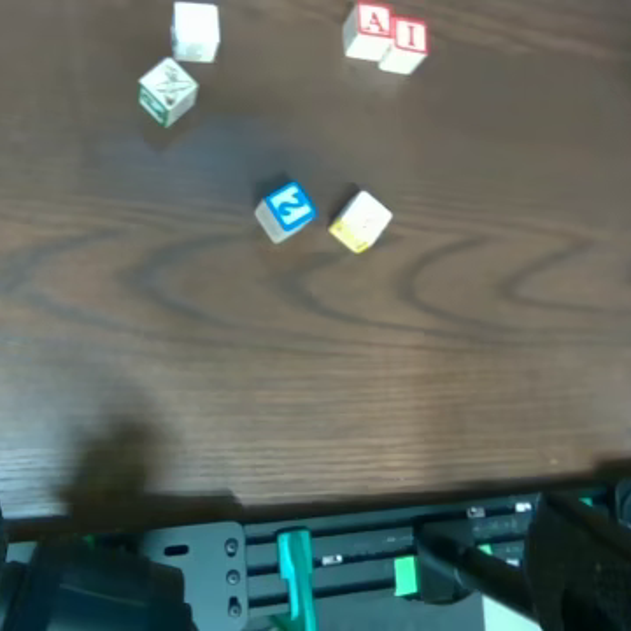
Sweeping left in the camera image, does the gripper travel toward or away from the plain pale block at (367, 28)?
Options: away from | toward
away from
If this photo were flipped upside down, would the cube at (284, 211) appear below the plain pale block at (367, 28)?
Options: yes | no
no
